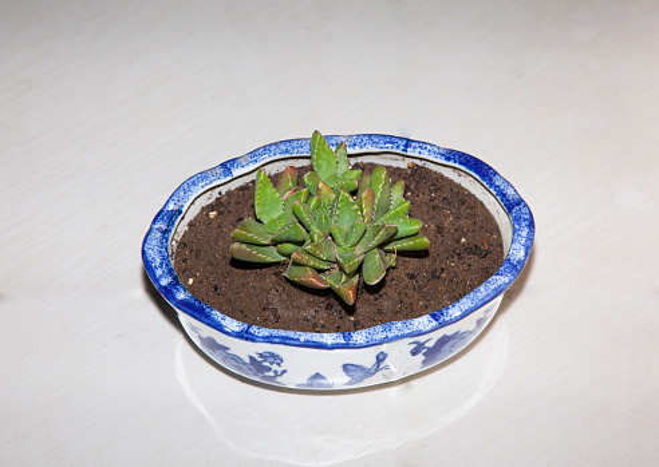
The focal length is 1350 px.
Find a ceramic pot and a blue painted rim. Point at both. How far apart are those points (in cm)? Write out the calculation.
Ceramic pot: pixel (343, 345), depth ≈ 68.4 cm
Blue painted rim: pixel (356, 337), depth ≈ 68.5 cm
Gap across the image ≈ 0.8 cm
Depth gap = 68.5 - 68.4 = 0.1 cm
Straight-line distance = sqrt(gap across the image^2 + depth gap^2) = sqrt(0.8^2 + 0.1^2) = 0.8 cm
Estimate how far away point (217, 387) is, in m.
0.769
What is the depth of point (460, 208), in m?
0.765
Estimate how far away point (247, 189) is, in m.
0.779
